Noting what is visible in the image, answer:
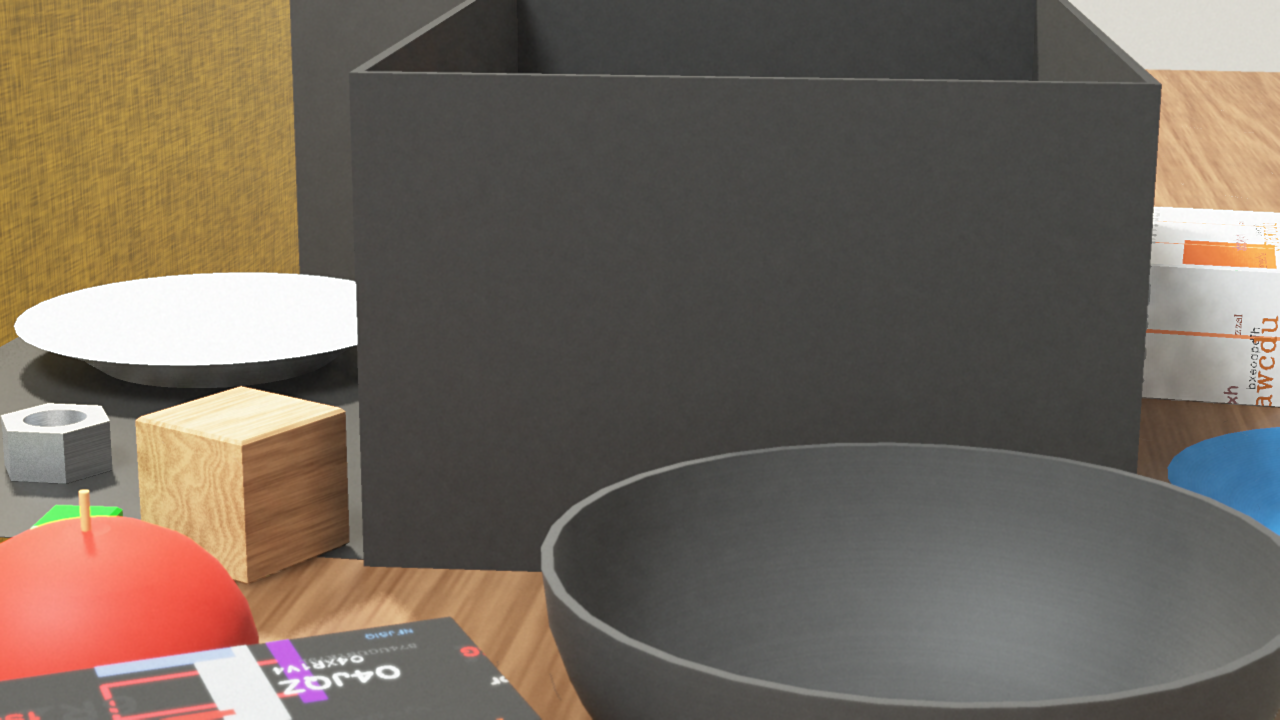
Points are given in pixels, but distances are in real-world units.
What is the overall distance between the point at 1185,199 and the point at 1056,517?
840 millimetres

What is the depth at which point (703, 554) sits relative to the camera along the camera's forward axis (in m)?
0.63

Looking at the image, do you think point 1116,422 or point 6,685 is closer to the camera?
point 6,685

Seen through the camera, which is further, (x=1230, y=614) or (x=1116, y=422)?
(x=1116, y=422)

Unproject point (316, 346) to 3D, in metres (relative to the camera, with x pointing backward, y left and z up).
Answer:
(-1.032, 0.152, 0.006)

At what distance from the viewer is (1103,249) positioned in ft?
2.32

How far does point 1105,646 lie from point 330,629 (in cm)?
24.4

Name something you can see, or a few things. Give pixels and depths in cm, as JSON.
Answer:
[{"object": "nut", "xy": [56, 443], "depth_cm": 83.8}, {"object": "block", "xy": [247, 478], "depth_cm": 72.8}]

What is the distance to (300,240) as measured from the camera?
4.15 m

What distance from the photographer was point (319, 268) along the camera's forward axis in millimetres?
4157

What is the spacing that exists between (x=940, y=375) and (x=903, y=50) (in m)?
0.38

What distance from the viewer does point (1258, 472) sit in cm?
82.8

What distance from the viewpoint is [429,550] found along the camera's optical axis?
753 millimetres

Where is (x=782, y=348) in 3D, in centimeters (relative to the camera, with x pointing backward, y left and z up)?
(-72.5, -4.7, 0.4)

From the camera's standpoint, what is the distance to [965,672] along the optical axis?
0.63 meters

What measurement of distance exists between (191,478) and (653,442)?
0.16 metres

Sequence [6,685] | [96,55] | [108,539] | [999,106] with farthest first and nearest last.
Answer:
[96,55]
[999,106]
[108,539]
[6,685]

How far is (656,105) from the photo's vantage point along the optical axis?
708mm
